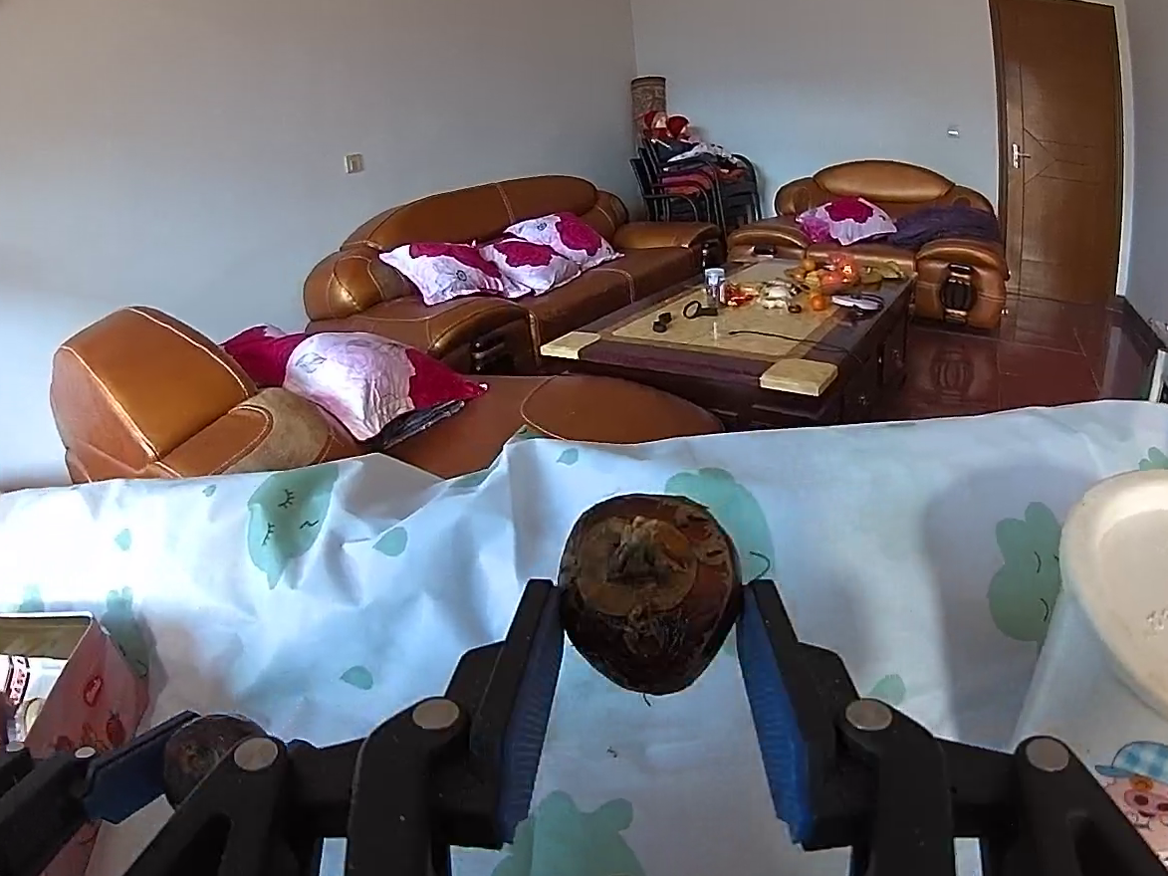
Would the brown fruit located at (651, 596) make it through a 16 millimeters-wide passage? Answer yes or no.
no
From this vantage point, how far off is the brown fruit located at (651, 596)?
Estimated at 11.3 centimeters.
